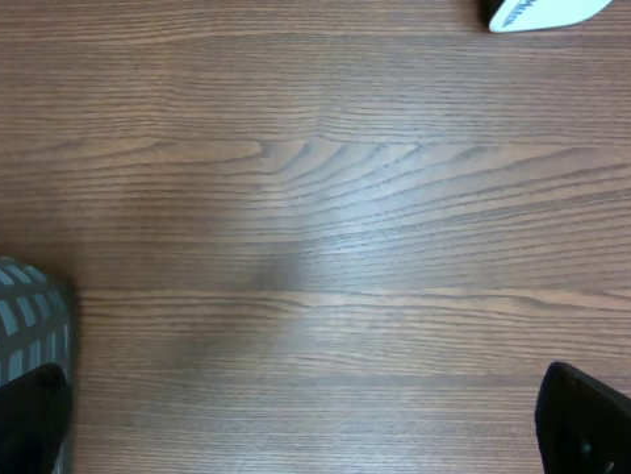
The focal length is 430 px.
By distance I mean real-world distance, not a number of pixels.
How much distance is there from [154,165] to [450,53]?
0.26 m

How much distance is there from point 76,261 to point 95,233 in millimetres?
28

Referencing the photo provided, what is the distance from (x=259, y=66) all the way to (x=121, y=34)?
0.12 metres

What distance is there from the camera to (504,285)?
1.214 feet

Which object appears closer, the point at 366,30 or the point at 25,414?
the point at 25,414

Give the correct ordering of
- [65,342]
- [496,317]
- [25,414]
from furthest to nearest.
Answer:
[496,317] > [65,342] > [25,414]

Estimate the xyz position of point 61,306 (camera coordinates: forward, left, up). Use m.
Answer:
(0.286, 0.180, -0.049)

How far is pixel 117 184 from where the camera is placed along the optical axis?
1.108ft

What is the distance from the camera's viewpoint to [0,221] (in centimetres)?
32.9

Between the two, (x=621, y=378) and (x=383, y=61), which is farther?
(x=621, y=378)

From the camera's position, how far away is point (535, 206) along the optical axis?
37.1 cm

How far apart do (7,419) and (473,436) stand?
1.243 feet

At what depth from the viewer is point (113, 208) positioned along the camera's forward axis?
0.34m

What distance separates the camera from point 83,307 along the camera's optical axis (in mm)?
337

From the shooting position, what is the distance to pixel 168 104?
341 mm

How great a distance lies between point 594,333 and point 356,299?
204mm

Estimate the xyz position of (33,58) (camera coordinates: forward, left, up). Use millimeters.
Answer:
(329, 231, 146)

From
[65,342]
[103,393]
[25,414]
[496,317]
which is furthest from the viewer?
[496,317]

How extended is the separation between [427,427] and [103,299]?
292mm

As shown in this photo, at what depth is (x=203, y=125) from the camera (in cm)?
34.4

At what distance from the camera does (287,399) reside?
0.35m

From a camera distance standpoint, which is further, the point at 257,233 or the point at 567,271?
the point at 567,271

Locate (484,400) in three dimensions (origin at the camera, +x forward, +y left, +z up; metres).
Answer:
(0.371, -0.141, -0.138)
